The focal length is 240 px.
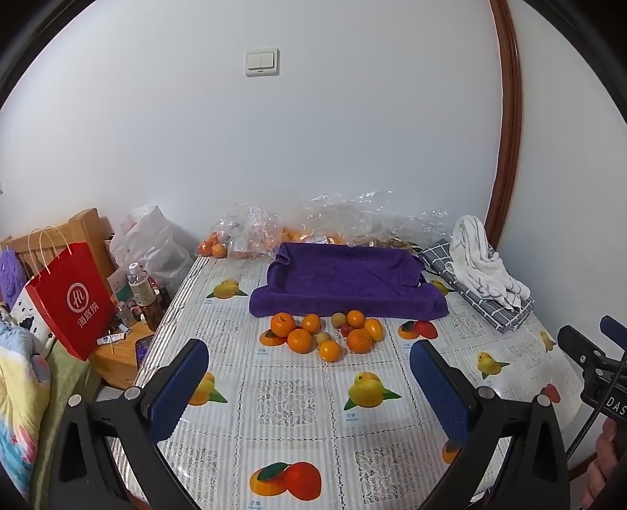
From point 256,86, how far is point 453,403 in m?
0.707

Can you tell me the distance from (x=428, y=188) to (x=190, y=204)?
2.418ft

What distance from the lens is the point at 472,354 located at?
35.5 cm

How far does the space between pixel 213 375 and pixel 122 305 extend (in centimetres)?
47.6

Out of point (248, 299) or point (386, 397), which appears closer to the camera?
point (386, 397)

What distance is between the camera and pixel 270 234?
1.946 ft

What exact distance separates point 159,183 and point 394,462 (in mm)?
864

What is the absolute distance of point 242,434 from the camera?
247mm

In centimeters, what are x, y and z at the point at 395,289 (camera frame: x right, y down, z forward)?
(18.7, 3.8, 50.5)

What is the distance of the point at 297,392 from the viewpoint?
0.308 metres

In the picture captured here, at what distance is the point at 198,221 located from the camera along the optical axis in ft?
2.256

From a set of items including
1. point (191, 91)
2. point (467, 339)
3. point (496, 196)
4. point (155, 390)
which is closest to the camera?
point (155, 390)

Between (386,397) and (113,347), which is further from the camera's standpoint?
(113,347)

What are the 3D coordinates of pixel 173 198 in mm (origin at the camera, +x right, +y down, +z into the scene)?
(-428, -229, 642)

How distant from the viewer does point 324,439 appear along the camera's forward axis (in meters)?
0.249

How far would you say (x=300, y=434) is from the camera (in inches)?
10.01

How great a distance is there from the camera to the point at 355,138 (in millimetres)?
573
